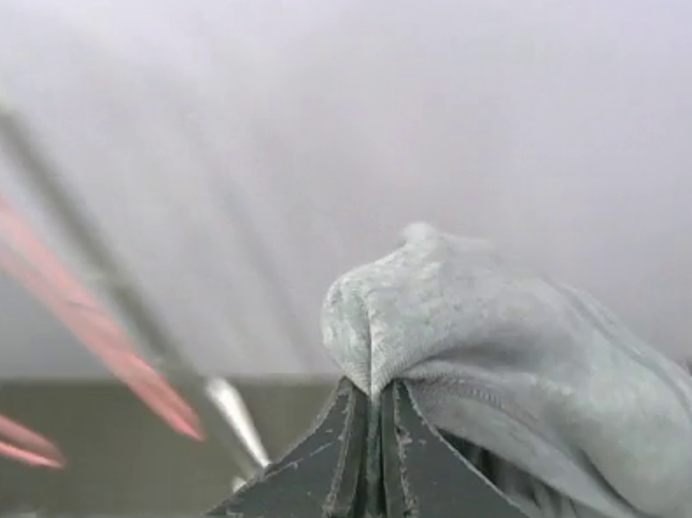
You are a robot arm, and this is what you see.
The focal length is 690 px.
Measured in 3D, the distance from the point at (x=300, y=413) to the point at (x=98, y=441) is 27 centimeters.
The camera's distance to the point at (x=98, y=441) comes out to 88 centimeters.
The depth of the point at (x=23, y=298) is 91 centimeters.
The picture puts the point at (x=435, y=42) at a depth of 57 centimeters.
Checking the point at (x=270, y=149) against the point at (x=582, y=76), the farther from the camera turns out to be the point at (x=270, y=149).
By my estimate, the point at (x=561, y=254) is 71 centimeters from the camera.
